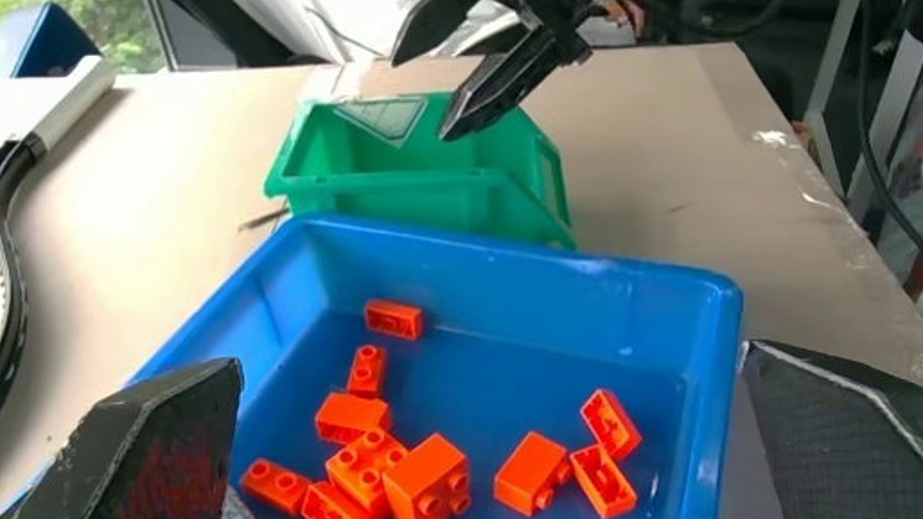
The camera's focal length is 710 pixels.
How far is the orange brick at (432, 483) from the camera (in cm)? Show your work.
Real size ≈ 3.7 cm
Edge pixels: (393, 516), (465, 457)
Size in the image = sqrt((465 - 393)^2 + (516 - 457)^2) = 93 px
Depth = focal length * real size / size in the image = 710 * 3.7 / 93 = 28.2 cm
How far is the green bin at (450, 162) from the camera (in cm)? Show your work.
Real size ≈ 16.3 cm
Edge pixels: (284, 142), (563, 177)
Size in the image = sqrt((563 - 284)^2 + (177 - 142)^2) = 281 px
Depth = focal length * real size / size in the image = 710 * 16.3 / 281 = 41.2 cm
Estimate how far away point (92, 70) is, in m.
0.65
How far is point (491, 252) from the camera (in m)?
0.32
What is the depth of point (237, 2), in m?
0.89
